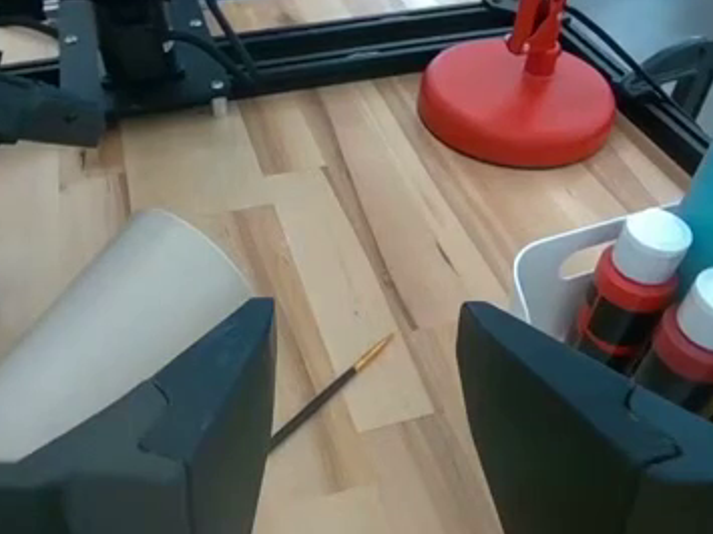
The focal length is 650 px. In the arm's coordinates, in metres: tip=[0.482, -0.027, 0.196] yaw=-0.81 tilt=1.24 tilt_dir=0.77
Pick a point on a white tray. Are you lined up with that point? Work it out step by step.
White tray: pixel (563, 268)
Going straight down, the gripper lands: below the picture
Gap right in the picture ≈ 0.111 m
Gap up in the picture ≈ 0.168 m
Picture right, in the arm's axes = (cos(yaw), sin(yaw)) = (cos(-0.81), sin(-0.81)) = (0.689, -0.724)
Picture up, in the arm's axes = (-sin(yaw), cos(yaw)) = (0.724, 0.689)
Move = gap right * picture right + gap up * picture up = 0.111 * (0.689, -0.724) + 0.168 * (0.724, 0.689) = (0.198, 0.035) m
Goal = tip + move = (0.482, -0.027) + (0.198, 0.035) = (0.680, 0.008) m
Length of the move = sqrt(0.198^2 + 0.035^2) = 0.201 m
Lined up (within 0.02 m)? 0.201 >= 0.02, so no
